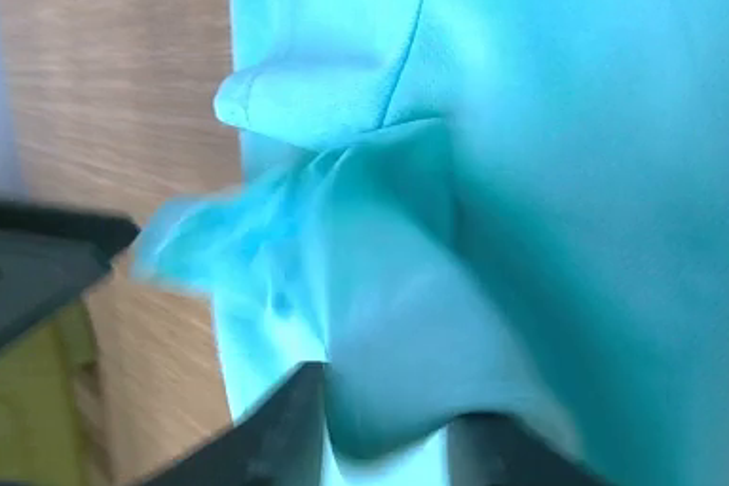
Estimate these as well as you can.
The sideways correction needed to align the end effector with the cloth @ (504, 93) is 1.1 inches to the right.
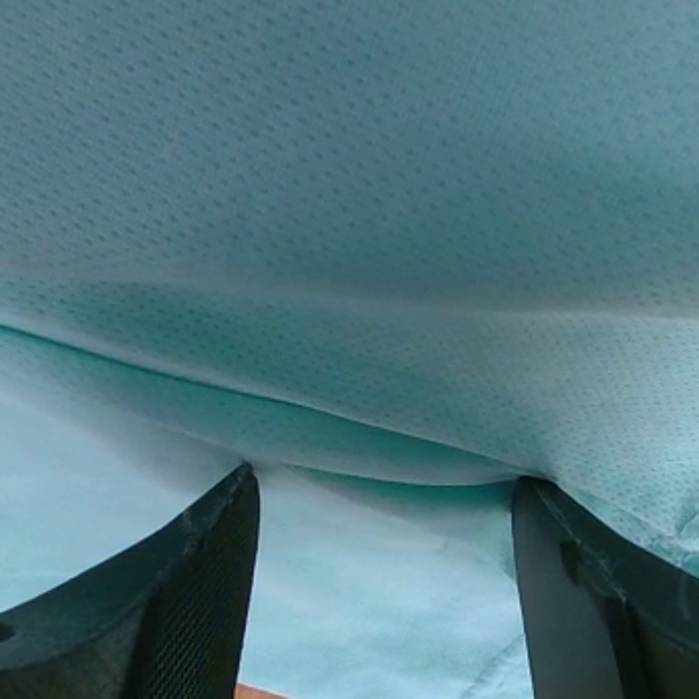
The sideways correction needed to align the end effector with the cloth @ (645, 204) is 1.3 inches to the right.
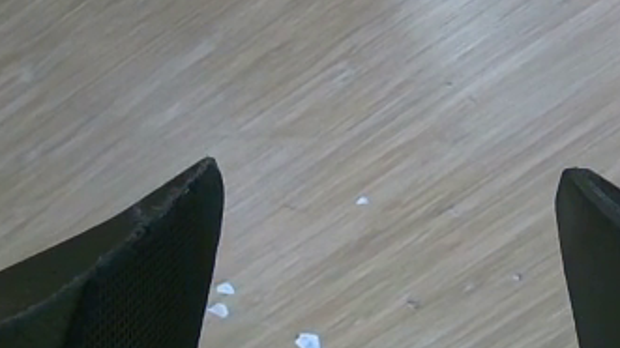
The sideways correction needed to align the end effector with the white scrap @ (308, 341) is 1.6 inches to the left.
